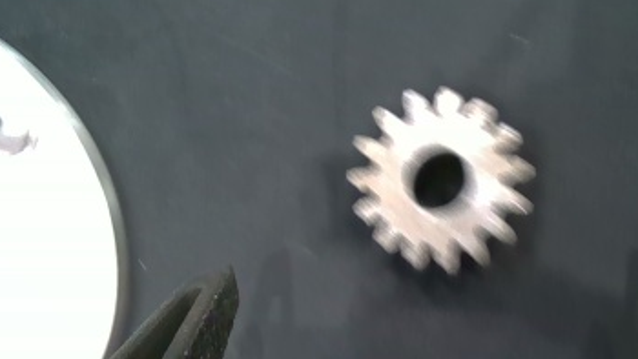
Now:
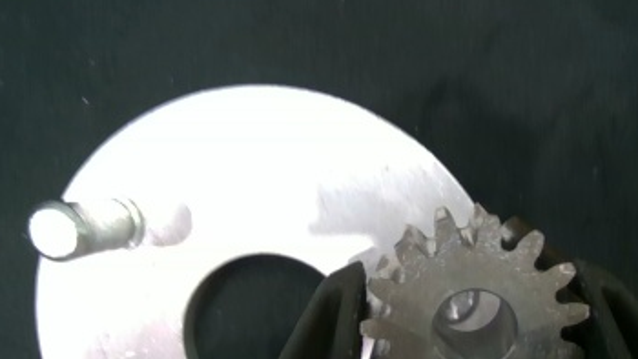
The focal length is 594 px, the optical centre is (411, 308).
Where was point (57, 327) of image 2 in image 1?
out of view
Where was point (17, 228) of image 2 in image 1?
out of view
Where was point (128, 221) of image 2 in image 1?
out of view
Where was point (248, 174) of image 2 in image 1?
out of view
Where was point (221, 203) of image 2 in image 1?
out of view
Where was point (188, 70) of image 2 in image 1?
out of view
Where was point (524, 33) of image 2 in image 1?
out of view
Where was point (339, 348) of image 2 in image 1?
on the gripper
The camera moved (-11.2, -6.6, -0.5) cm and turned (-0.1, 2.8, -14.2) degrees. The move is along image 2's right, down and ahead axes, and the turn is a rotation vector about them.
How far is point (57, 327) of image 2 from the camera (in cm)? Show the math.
In image 1: out of view, so can't triangulate
Estimated depth ≈ 17.0 cm
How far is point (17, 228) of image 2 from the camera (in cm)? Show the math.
In image 1: out of view, so can't triangulate
Estimated depth ≈ 17.1 cm
